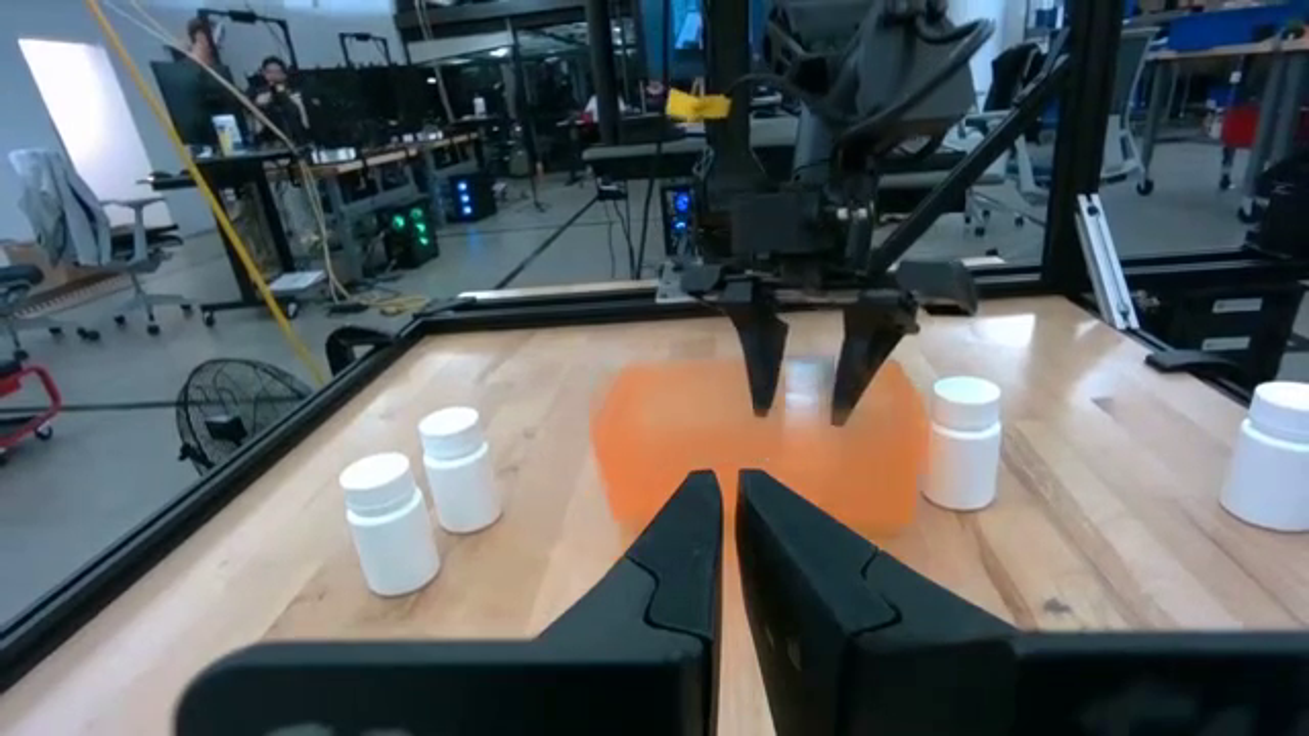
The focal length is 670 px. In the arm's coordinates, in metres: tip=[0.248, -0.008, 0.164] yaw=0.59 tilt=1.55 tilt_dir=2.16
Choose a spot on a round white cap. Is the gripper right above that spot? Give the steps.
Round white cap: at (966, 397)
Going straight down, the gripper lands: below the image
Error right in the image ≈ 0.152 m
Error up in the image ≈ 0.242 m
Image right, in the arm's axes = (cos(yaw), sin(yaw)) = (cos(0.59), sin(0.59)) = (0.831, 0.556)
Image up, in the arm's axes = (-sin(yaw), cos(yaw)) = (-0.556, 0.831)
Move = error right × image right + error up × image up = 0.152 × (0.831, 0.556) + 0.242 × (-0.556, 0.831) = (-0.008, 0.286) m
Target = tip + move = (0.248, -0.008) + (-0.008, 0.286) = (0.240, 0.278) m
Distance to move = √((-0.008)² + 0.286²) = 0.286 m
Lined up (within 0.02 m)? 0.286 ≥ 0.02, so no
